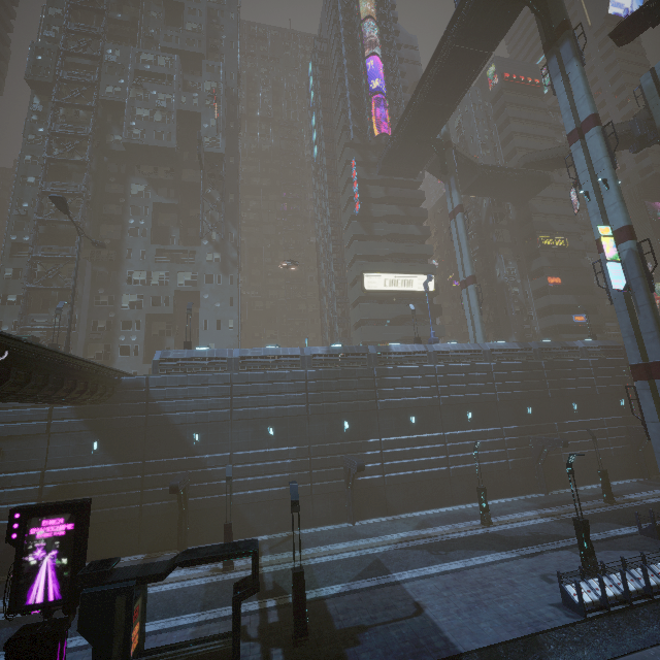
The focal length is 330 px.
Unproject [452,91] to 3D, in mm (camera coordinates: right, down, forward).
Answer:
(13250, -25885, 35781)

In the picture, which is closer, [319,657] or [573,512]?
[319,657]

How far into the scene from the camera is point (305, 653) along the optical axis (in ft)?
40.0

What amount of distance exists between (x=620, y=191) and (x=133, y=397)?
37.2 meters

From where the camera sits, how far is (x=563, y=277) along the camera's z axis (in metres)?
49.4

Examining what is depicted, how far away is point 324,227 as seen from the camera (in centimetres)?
5200

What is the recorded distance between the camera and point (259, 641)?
42.6 ft

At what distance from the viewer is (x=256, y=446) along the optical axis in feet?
83.7

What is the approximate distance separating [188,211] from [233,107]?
55.7ft

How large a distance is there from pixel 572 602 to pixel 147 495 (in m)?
24.5

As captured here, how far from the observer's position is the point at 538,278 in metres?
49.8

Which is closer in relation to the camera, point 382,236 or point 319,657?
point 319,657

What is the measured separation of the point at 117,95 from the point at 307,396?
45608 millimetres

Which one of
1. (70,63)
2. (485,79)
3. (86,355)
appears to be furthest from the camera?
(485,79)

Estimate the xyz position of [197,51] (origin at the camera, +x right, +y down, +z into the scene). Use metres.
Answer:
(-19.25, -40.52, 47.94)

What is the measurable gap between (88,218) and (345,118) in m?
37.3

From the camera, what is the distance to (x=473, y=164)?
44250 millimetres

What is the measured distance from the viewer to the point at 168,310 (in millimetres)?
39906

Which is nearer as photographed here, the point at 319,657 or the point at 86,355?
the point at 319,657

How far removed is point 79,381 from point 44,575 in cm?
1102

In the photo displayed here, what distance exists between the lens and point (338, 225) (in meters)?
49.8

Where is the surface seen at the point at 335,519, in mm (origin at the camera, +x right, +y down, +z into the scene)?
(439, 14650, 25547)

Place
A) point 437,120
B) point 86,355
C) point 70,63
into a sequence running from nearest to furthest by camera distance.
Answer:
point 86,355 < point 437,120 < point 70,63
